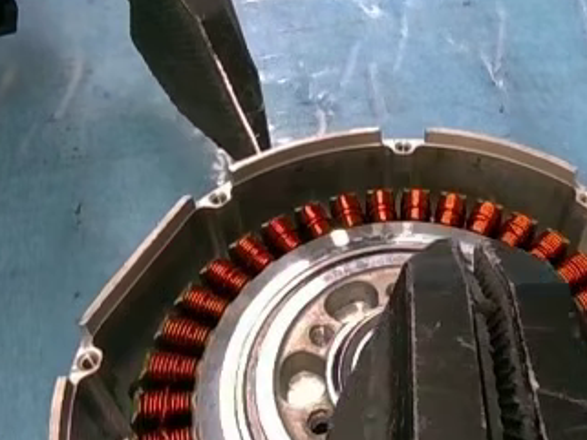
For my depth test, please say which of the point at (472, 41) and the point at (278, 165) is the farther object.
point at (472, 41)

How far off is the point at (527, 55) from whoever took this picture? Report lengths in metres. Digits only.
0.20

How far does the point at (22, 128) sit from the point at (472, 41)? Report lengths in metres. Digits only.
0.12

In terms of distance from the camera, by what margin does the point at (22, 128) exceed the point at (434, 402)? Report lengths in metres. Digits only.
0.12

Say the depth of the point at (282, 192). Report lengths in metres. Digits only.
0.13

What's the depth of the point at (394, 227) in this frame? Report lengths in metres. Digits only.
0.12

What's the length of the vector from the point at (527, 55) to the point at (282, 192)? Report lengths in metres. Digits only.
0.11

